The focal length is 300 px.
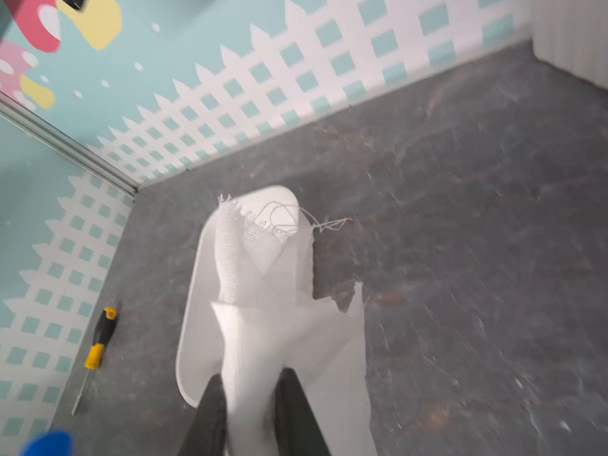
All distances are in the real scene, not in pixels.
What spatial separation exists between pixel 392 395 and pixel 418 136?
27.9 centimetres

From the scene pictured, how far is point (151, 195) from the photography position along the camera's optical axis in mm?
712

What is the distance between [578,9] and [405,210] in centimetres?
19.9

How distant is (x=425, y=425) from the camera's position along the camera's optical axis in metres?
0.28

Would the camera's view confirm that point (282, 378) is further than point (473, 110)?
No

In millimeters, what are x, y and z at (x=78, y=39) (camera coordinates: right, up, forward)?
(-394, 309, 463)

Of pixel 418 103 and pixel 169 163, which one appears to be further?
pixel 169 163

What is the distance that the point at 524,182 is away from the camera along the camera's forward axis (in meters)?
0.33

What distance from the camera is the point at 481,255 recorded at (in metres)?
0.32

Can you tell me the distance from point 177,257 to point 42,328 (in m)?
0.38

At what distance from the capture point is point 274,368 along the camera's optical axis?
8.9 centimetres

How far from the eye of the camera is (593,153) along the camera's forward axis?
0.32m

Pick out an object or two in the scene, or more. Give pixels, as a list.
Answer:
- cloth [257,299]

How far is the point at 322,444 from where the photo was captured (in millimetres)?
69

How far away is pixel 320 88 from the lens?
1.713 ft

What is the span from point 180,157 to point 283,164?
1.094 feet

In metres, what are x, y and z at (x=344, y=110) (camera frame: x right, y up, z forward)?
(0.058, 0.173, 0.496)
